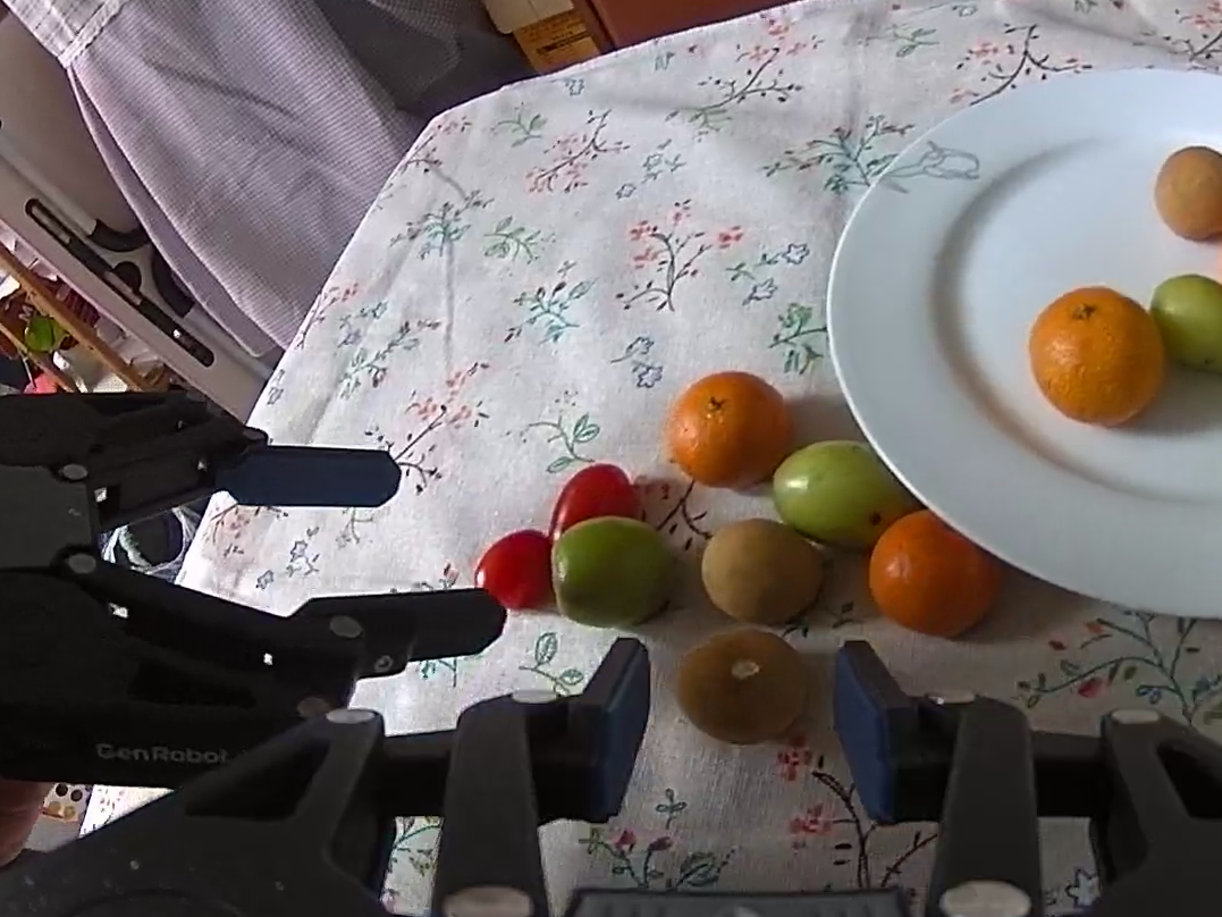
Q: Gust hitting the green fruit at (837,494) on its outward-facing side: would it move left or right in the photo?
A: left
Q: If the arm was aimed at the smaller orange at (932,581) but stopped at the brown round fruit at (743,683), on which side of its target did it miss, left or right?
A: left
Q: If this photo were flipped upside down, would the green fruit at (837,494) appear below the brown round fruit at (743,683)?
A: yes
Q: If you slide a card upward over the picture from the bottom, which of the green fruit at (837,494) or the brown round fruit at (743,683) disappears sooner?
A: the brown round fruit
Q: If the image were spun a whole turn in its own plane, would the brown round fruit at (743,683) lie to the right or left of the smaller orange at (932,581)?
A: left
Q: With columns numbered from the right edge, is the column shift that would bring the green fruit at (837,494) to the centre positive or negative?
A: positive
